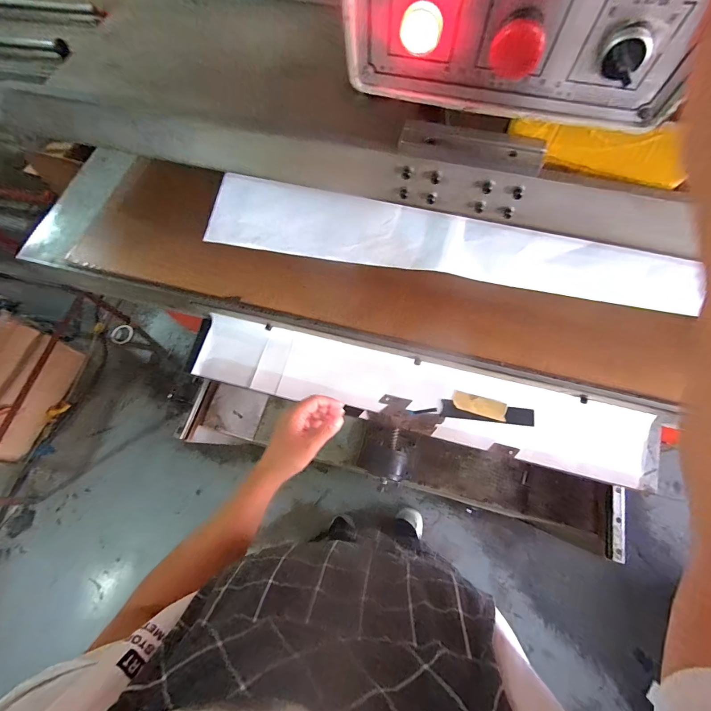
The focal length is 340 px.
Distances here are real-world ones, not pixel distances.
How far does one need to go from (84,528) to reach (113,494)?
156 millimetres

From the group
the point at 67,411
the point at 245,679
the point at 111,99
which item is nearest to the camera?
the point at 245,679

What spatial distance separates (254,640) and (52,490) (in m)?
1.694

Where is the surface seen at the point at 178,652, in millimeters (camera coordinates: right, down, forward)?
(-114, 191, 219)

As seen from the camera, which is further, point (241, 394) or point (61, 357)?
point (61, 357)

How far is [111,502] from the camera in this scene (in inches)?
55.77

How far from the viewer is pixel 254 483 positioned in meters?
0.419

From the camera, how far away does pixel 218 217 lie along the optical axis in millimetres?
661

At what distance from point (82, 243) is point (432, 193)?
28.32 inches

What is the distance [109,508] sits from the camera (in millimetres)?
1407

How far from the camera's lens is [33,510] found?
1359mm

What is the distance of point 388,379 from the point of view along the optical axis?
2.041ft

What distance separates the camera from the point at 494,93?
0.904 feet

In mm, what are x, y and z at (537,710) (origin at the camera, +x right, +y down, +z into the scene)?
(100, 195, 187)

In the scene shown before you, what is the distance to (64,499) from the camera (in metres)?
1.378

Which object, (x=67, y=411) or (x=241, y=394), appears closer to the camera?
(x=241, y=394)

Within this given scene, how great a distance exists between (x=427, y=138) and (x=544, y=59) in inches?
8.27

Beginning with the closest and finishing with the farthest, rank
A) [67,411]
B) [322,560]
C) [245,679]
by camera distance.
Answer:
[245,679] < [322,560] < [67,411]

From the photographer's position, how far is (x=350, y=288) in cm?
62.0

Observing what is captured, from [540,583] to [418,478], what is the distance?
2.246ft

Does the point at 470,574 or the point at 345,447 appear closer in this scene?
the point at 345,447

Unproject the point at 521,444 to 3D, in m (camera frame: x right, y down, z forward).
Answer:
(0.285, 0.152, 0.584)

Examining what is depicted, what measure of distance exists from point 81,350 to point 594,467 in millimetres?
1877
